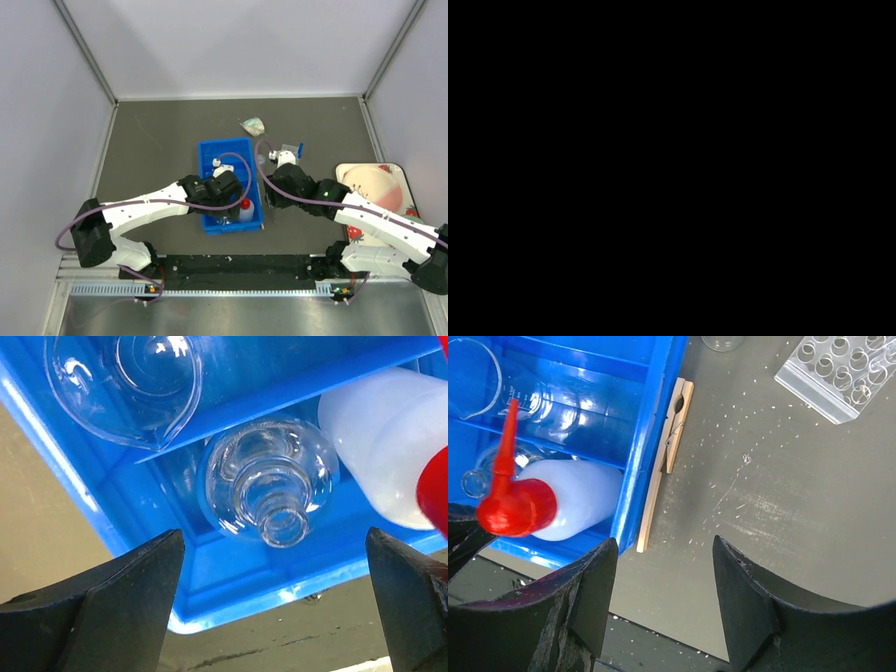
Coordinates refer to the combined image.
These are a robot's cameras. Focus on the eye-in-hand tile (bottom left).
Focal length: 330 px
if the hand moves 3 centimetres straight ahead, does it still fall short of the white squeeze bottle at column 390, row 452 Nope
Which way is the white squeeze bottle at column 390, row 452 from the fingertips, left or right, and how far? 1.8 inches to the right, more or less.
